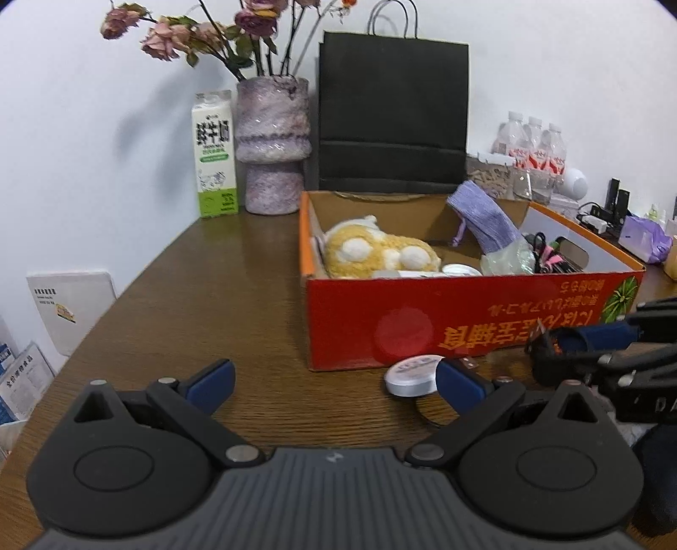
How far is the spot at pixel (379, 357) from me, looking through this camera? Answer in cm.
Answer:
Maybe 20.3 centimetres.
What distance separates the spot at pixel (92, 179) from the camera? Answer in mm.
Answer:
Its depth is about 575 millimetres.
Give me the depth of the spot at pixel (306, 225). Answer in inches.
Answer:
It's roughly 9.9 inches from the lens.
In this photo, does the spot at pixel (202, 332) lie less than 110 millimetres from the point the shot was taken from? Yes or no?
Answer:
no
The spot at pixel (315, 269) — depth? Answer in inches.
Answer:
7.6 inches from the camera.
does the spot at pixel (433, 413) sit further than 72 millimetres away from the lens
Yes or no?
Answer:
yes
